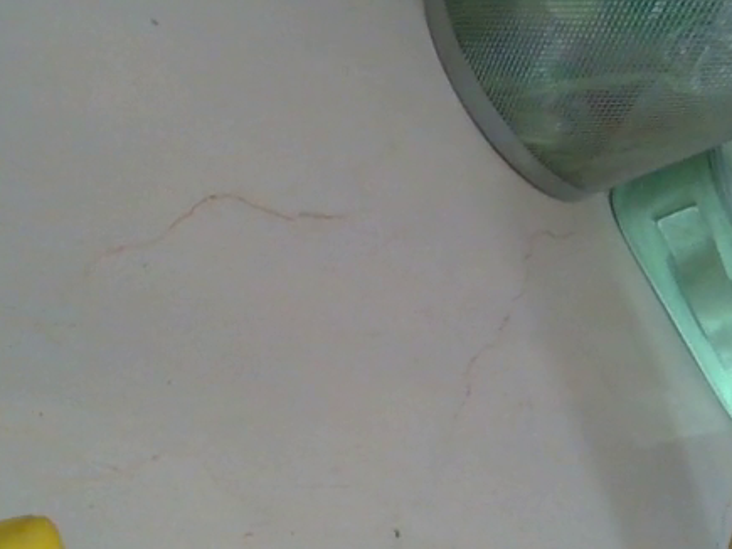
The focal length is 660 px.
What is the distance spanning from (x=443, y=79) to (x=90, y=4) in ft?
0.74

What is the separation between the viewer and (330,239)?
303mm

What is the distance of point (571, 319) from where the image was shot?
424mm

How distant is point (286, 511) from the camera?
9.36 inches

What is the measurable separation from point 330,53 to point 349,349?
0.533ft

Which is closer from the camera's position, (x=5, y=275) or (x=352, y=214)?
(x=5, y=275)

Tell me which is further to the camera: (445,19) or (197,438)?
(445,19)

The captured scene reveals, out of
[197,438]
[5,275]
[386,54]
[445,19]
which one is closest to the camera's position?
[5,275]

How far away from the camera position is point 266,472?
0.782 ft

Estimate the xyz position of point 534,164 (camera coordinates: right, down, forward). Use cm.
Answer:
(11.0, -7.2, 43.4)

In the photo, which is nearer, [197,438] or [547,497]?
[197,438]

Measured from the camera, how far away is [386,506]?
10.60 inches

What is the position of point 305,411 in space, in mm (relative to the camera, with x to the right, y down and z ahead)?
(-24, 54, 259)

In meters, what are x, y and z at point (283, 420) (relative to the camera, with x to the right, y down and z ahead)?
(-0.031, 0.055, 0.251)

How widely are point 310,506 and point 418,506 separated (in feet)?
0.19

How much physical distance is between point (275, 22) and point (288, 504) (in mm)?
227

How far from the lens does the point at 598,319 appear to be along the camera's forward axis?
0.45 meters

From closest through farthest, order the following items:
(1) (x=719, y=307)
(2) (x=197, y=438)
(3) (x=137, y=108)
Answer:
(2) (x=197, y=438)
(3) (x=137, y=108)
(1) (x=719, y=307)

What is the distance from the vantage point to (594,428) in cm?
39.9

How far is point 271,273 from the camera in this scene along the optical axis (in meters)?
0.27

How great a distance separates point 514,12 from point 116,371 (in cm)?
30.1

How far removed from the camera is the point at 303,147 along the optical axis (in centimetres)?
31.2

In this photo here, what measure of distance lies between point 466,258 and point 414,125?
0.268 feet
